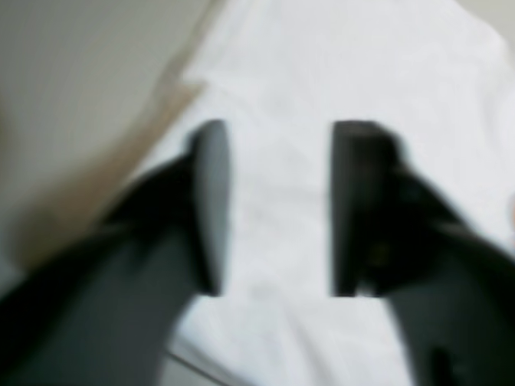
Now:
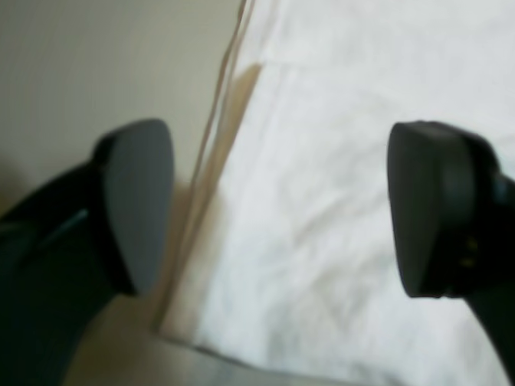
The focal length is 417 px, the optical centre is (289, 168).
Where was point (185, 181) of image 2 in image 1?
hidden
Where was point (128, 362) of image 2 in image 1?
out of view
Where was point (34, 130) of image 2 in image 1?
out of view
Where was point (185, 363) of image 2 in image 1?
out of view
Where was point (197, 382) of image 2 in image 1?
out of view
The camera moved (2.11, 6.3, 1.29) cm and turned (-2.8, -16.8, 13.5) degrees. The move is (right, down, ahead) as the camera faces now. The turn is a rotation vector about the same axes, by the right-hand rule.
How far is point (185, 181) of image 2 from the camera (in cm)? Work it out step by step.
In image 1: hidden, so can't triangulate
Estimated depth ≈ 20.2 cm
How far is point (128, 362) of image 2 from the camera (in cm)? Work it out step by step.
In image 1: out of view, so can't triangulate
Estimated depth ≈ 18.0 cm
